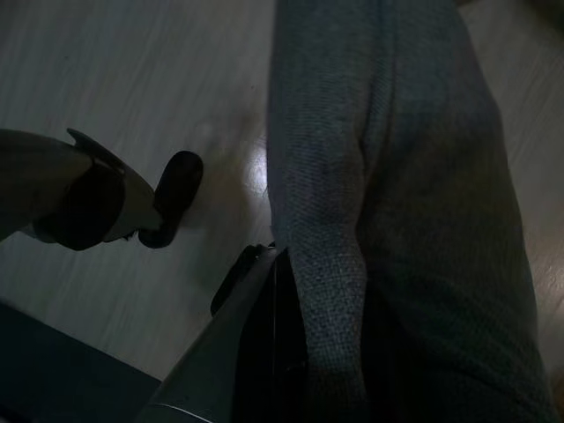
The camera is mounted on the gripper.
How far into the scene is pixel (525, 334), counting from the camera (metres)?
0.103

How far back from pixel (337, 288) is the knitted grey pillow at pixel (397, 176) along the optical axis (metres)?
0.043

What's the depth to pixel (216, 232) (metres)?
0.645

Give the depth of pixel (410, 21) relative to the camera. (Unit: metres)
0.120

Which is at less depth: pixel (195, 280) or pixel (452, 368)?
pixel (452, 368)

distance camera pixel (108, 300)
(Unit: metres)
0.671

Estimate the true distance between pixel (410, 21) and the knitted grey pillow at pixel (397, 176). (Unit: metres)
0.054

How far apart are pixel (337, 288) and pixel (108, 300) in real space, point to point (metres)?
0.707

